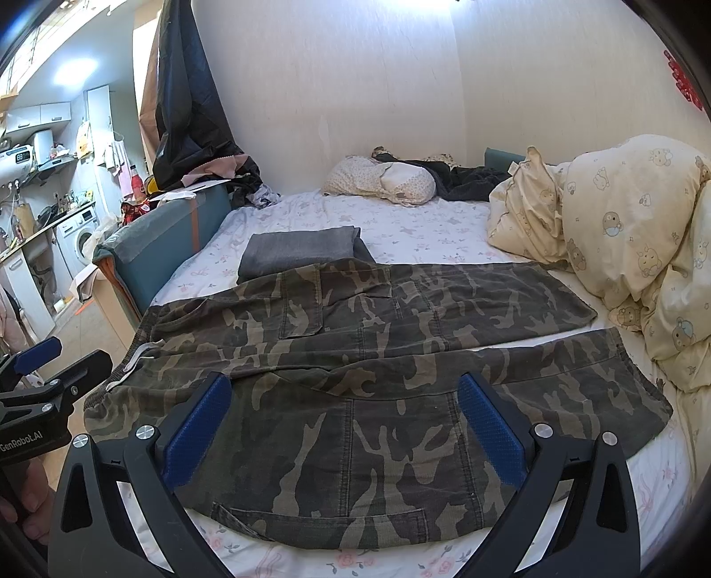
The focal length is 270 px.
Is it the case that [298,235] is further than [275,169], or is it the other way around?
[275,169]

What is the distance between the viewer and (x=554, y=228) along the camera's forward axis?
1.687ft

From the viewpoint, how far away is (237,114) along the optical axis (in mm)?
1270

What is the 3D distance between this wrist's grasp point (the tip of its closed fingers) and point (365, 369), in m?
0.238

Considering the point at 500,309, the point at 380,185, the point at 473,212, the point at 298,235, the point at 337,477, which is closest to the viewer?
the point at 337,477

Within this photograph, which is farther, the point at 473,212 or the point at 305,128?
the point at 305,128

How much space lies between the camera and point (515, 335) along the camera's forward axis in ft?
1.275

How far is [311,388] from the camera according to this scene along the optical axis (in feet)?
1.129

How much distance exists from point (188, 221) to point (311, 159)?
97.6 cm

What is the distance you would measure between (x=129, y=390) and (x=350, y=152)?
161.0 centimetres

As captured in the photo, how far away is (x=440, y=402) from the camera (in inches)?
12.32

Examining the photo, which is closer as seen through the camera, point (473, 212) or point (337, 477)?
point (337, 477)

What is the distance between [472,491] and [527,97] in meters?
1.518

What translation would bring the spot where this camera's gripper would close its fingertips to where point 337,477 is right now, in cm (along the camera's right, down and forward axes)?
(-0.9, 15.9, 11.8)

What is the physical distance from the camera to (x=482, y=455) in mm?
239

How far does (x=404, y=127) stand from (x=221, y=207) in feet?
3.877

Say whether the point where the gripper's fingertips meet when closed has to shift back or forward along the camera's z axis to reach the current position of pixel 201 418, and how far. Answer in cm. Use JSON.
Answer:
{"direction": "back", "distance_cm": 4.7}

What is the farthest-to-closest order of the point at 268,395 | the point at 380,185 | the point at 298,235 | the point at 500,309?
the point at 380,185 > the point at 298,235 > the point at 500,309 > the point at 268,395

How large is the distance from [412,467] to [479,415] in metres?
0.217

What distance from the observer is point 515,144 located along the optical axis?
3.508 ft

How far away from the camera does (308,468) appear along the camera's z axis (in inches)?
10.18

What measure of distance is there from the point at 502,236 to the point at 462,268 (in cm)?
18.2

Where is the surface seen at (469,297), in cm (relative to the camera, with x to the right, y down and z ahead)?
(23.9, 0.5, 48.6)

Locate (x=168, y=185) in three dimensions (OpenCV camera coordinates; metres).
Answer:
(-0.744, -0.464, 0.910)

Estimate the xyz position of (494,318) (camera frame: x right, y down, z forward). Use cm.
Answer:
(26.9, 4.1, 43.5)

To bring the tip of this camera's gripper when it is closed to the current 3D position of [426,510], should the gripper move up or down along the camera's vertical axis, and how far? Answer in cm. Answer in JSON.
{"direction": "down", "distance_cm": 17.5}

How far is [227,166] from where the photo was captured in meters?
1.062
